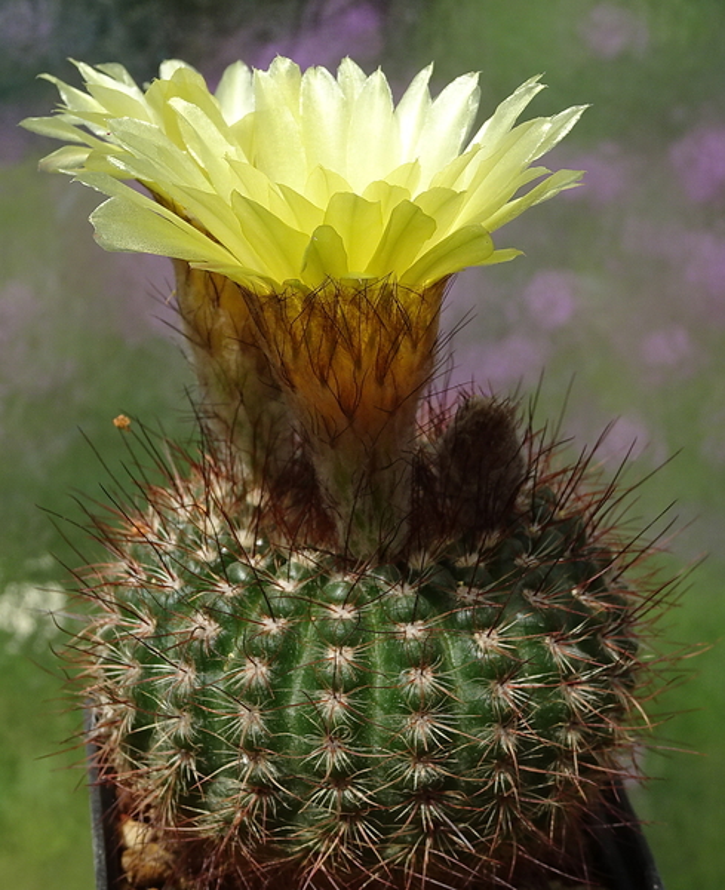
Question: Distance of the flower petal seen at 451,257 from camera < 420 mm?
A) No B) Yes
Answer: B)

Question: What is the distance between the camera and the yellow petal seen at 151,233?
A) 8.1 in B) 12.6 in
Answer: A)

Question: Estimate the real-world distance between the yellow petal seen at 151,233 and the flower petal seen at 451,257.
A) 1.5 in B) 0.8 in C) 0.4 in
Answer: A)

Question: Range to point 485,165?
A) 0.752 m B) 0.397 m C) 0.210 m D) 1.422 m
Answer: C)

